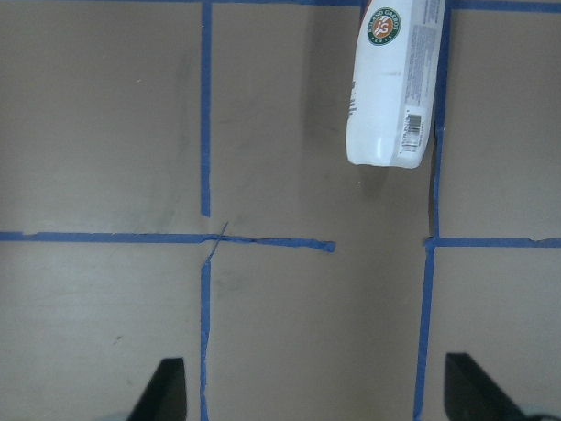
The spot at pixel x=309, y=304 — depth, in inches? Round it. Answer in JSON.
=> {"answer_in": 18}
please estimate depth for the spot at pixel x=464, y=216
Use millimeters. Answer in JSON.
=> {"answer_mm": 451}
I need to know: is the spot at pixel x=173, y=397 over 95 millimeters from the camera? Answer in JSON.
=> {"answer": true}
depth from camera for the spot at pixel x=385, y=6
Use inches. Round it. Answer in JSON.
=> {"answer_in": 14}
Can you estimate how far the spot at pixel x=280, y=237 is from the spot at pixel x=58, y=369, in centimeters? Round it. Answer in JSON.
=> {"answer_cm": 28}
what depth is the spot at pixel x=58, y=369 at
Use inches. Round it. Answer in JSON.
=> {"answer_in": 18}
